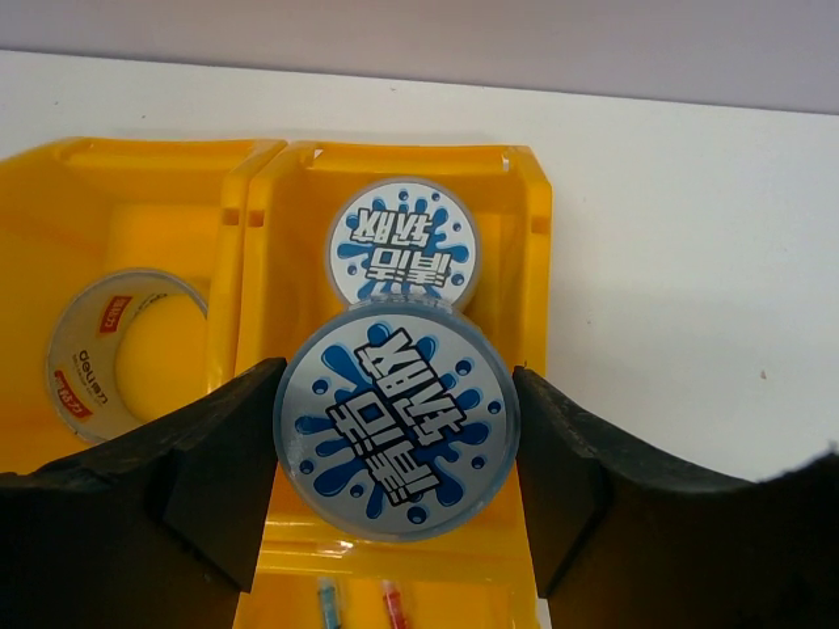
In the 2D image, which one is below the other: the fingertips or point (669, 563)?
Point (669, 563).
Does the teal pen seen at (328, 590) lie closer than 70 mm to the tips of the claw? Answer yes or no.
No.
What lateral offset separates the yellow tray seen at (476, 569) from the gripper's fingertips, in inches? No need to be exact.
Right by 1 in.
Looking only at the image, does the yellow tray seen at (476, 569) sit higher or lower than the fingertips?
Lower.
